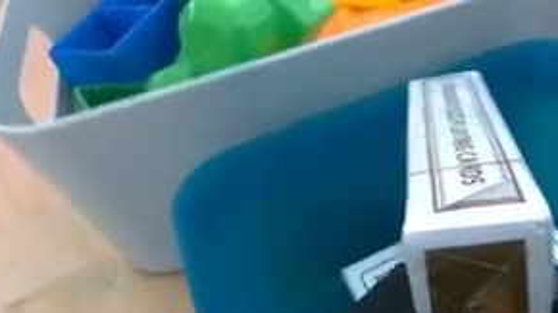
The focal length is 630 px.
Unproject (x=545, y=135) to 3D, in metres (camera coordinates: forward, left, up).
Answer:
(0.182, -0.082, 0.007)

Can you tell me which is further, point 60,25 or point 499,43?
point 60,25

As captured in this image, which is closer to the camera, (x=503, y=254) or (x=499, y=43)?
(x=503, y=254)

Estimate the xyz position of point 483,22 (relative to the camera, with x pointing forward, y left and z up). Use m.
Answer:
(0.183, -0.062, 0.041)

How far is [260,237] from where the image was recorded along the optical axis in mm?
197

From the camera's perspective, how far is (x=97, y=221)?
225mm

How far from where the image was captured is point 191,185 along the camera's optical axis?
177 mm

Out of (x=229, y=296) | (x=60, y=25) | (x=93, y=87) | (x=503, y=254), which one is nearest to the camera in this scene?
(x=503, y=254)

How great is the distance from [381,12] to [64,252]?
0.16 meters

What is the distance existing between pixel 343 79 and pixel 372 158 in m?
0.03

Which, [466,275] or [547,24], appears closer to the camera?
[466,275]

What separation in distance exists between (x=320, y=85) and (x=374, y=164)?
1.20 inches

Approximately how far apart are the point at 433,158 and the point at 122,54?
17.6 centimetres

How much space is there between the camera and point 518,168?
90mm

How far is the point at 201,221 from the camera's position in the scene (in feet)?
0.57

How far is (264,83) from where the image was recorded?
18.2 centimetres

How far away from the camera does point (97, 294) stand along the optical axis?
0.25 m

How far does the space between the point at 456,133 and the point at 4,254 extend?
0.22m

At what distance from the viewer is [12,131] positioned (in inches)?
7.50

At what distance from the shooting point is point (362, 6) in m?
0.24

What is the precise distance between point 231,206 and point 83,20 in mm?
127

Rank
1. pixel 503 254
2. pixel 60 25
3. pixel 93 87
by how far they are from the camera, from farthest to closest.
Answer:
1. pixel 60 25
2. pixel 93 87
3. pixel 503 254

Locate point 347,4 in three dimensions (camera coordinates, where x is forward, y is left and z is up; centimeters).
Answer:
(23.7, -2.6, 5.7)
